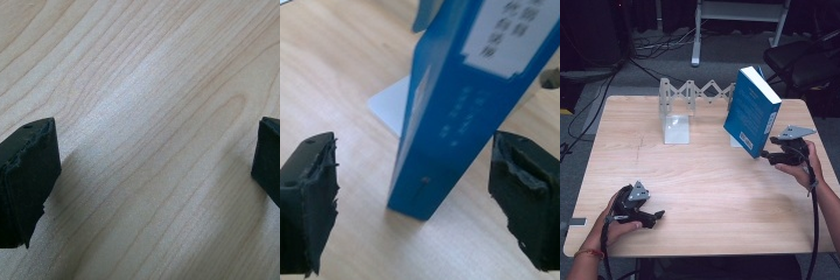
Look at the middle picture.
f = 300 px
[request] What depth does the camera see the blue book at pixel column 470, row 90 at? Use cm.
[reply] I'd estimate 10.3 cm.
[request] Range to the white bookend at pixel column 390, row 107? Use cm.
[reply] Around 23.7 cm.
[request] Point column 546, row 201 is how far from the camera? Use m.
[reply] 0.076 m, roughly.
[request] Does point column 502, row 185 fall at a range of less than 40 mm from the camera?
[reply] No.
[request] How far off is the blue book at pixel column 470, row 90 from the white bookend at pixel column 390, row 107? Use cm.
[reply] roughly 14.1 cm
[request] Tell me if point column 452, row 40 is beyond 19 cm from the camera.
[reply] No.
